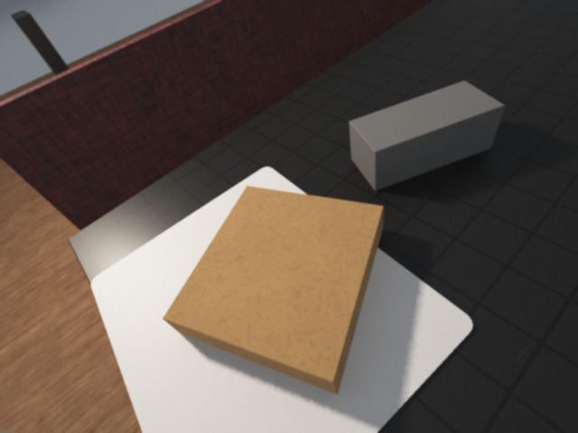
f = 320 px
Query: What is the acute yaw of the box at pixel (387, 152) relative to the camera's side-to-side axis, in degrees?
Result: approximately 17°
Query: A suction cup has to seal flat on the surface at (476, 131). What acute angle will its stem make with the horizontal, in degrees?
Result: approximately 0°
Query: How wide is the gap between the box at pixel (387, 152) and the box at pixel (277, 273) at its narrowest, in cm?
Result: approximately 6 cm
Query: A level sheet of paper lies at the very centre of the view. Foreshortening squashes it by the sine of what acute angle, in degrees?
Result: approximately 48°
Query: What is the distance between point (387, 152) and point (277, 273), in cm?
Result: approximately 20 cm
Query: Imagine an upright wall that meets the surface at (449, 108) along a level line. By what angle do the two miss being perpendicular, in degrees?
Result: approximately 0°
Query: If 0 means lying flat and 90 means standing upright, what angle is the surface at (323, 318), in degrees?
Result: approximately 0°
